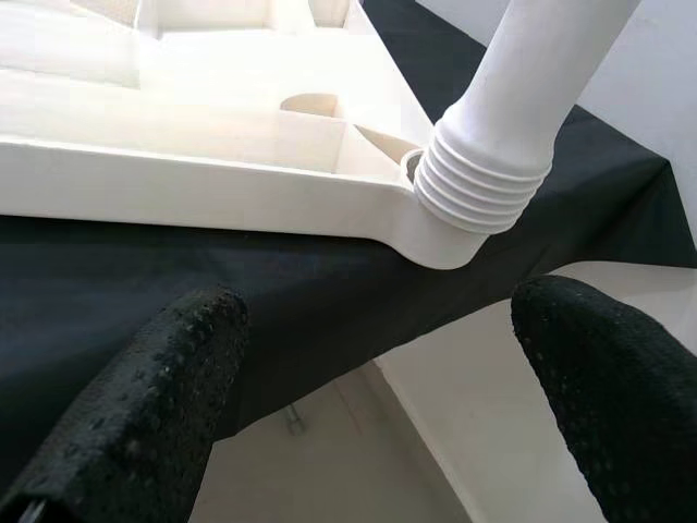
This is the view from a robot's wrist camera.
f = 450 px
Please tell me the depth of the surface at (586,415) as seen from the camera. In centimetres, please.
Answer:
Close to 8 cm.
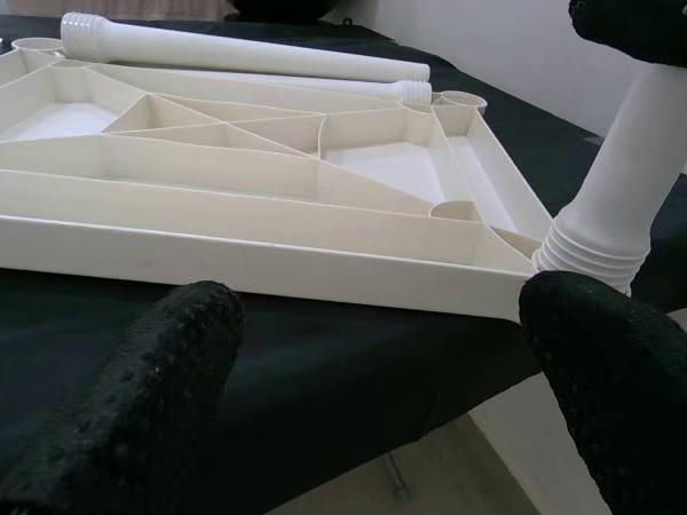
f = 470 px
Please tell me the depth of the surface at (61,323) as seen from the camera. In centimetres, please.
Answer:
Close to 22 cm.
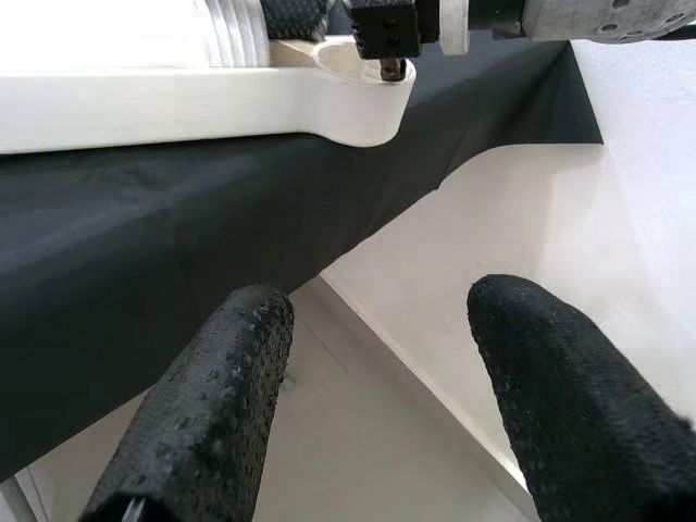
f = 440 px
Please tell me the depth of the surface at (586,384) as seen from the camera. In centimetres, please.
Answer:
Close to 6 cm.
